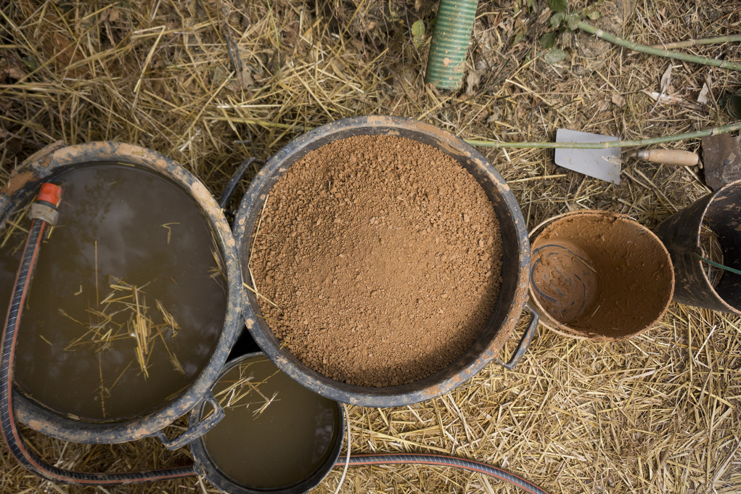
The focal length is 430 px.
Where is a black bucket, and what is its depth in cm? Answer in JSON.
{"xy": [509, 267], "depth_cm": 81.7}
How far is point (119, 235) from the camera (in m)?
0.676
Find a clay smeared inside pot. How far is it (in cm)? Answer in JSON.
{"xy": [600, 276], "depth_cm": 104.9}
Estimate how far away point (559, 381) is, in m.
1.013
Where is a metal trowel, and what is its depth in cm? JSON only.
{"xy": [611, 155], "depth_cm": 107.4}
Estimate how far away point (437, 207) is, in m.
0.785
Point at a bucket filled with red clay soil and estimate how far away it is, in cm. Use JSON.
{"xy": [383, 260], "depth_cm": 74.8}
